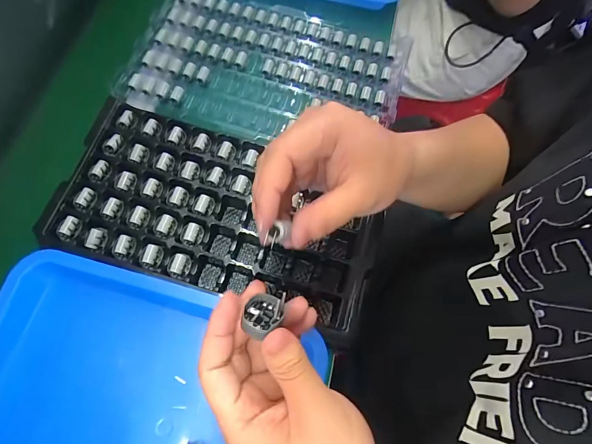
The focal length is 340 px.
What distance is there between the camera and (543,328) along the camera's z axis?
0.251 metres

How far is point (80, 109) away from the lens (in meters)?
1.567

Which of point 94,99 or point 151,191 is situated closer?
point 151,191

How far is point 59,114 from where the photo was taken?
164.4 centimetres

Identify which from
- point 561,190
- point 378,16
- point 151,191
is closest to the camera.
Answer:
point 561,190

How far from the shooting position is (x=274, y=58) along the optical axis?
48.5 centimetres

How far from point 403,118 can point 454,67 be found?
166 millimetres

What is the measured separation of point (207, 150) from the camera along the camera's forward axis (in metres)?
0.422

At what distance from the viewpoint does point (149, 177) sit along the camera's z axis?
38.8 cm

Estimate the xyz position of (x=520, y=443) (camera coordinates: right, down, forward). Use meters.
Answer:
(0.132, 0.133, 0.216)

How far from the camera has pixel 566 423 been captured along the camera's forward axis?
19.9cm

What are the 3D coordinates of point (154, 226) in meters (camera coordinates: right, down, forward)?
(-0.163, 0.005, 0.375)

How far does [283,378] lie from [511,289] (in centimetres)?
18.5

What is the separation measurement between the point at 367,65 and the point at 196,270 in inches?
14.55

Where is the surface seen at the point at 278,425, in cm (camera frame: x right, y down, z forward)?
(-1.1, 11.6, 19.0)

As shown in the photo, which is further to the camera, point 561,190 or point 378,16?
point 378,16

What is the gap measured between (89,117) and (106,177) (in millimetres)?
1526

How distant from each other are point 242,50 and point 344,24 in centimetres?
16.2

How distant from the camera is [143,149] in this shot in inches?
15.56

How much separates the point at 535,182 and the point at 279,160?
0.729 ft

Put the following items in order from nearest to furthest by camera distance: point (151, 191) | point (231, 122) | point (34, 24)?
point (151, 191)
point (231, 122)
point (34, 24)

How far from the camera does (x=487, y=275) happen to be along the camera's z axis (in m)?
0.279
